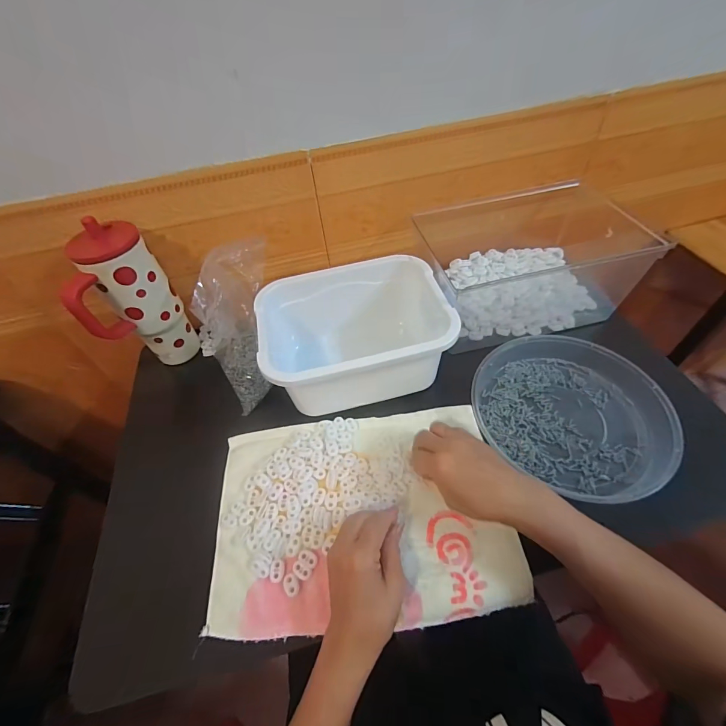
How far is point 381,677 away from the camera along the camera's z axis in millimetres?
546

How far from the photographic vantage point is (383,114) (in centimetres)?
101.1

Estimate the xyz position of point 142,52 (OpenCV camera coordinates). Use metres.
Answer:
(-0.406, -0.572, 0.659)

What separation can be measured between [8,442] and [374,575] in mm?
761

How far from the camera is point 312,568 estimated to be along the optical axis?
38.6 cm

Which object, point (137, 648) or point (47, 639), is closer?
point (137, 648)

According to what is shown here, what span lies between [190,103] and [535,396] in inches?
34.66

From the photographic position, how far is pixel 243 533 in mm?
413

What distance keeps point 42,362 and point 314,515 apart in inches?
25.54

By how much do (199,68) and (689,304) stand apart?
128.3cm

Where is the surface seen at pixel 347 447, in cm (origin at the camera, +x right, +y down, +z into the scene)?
(-2.0, 11.1, 47.1)

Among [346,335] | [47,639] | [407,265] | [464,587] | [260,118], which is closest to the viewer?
[464,587]

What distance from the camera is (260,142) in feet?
2.92

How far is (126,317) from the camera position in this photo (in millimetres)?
509

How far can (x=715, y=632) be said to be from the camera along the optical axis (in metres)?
0.28

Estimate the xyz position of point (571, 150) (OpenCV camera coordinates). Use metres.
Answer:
(0.341, -0.348, 0.587)

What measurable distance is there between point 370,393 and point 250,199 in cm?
33.1

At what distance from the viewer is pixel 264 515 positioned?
0.42 meters

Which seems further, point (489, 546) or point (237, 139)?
point (237, 139)

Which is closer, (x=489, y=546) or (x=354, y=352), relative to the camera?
(x=489, y=546)

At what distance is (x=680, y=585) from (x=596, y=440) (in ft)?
0.60

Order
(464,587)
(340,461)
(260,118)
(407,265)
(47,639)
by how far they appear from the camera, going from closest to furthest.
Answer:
(464,587)
(340,461)
(407,265)
(47,639)
(260,118)

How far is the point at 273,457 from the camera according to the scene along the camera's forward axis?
47.0 centimetres
